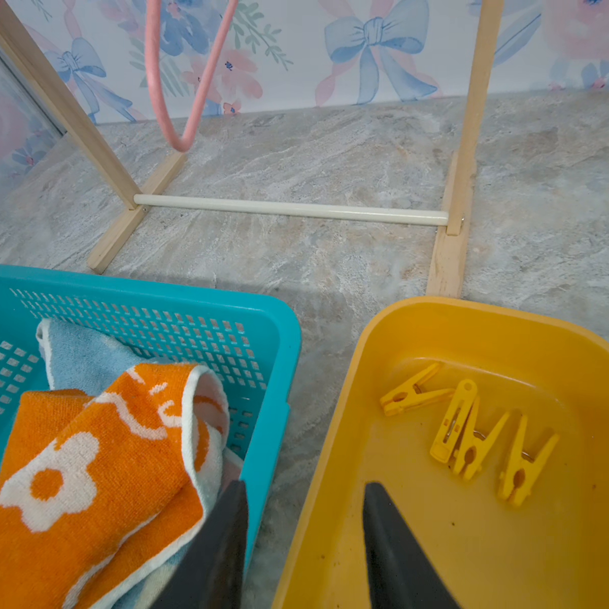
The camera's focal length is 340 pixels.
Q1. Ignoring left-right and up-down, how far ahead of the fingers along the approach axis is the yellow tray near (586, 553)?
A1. ~5.7 centimeters

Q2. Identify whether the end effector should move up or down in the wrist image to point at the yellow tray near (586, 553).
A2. Down

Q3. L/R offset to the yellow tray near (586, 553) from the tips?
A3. Right: 16.0 centimeters

